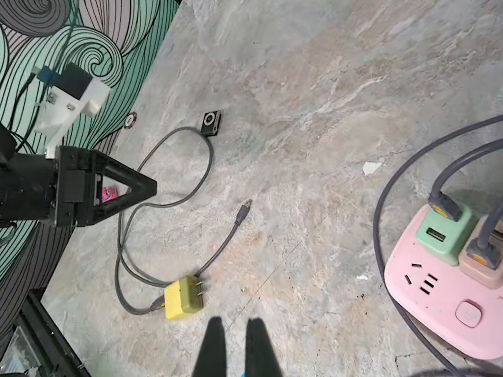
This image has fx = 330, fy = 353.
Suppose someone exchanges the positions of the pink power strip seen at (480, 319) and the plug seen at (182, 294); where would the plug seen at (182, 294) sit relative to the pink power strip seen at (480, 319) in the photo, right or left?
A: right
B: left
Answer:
A
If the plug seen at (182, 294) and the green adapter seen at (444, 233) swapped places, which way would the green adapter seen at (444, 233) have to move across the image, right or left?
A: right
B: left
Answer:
B
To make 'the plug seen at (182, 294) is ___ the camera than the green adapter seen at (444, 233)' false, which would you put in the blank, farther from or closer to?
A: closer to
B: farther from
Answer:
A
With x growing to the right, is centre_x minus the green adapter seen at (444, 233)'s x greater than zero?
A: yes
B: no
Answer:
B
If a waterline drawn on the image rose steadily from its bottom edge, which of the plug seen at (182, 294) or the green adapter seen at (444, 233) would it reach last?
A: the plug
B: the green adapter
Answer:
B
